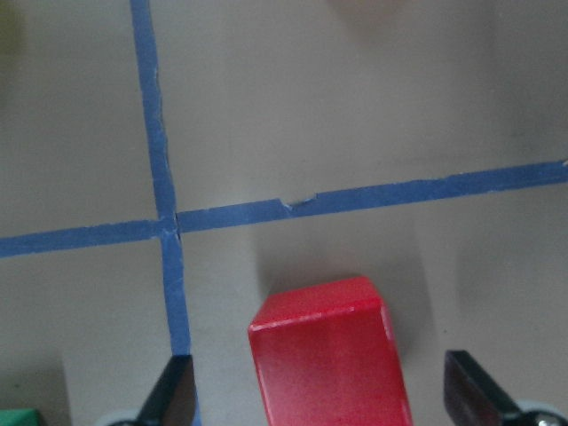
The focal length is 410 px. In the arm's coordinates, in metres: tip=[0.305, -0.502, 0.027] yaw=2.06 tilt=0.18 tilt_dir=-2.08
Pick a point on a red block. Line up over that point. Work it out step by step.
Red block: pixel (327, 355)
Where the gripper would land: (316, 361)
Offset right in the picture ≈ 0.005 m
Offset up in the picture ≈ 0.007 m
Picture right, in the arm's axes = (cos(yaw), sin(yaw)) = (cos(2.06), sin(2.06)) = (-0.470, 0.883)
Picture up, in the arm's axes = (-sin(yaw), cos(yaw)) = (-0.883, -0.470)
Move = offset right · picture right + offset up · picture up = 0.005 · (-0.470, 0.883) + 0.007 · (-0.883, -0.470) = (-0.009, 0.001) m
Goal = tip + move = (0.305, -0.502) + (-0.009, 0.001) = (0.296, -0.501) m
Distance to move = √((-0.009)² + 0.001²) = 0.009 m
Lined up to begin with (within 0.02 m)? 0.009 < 0.02, so yes
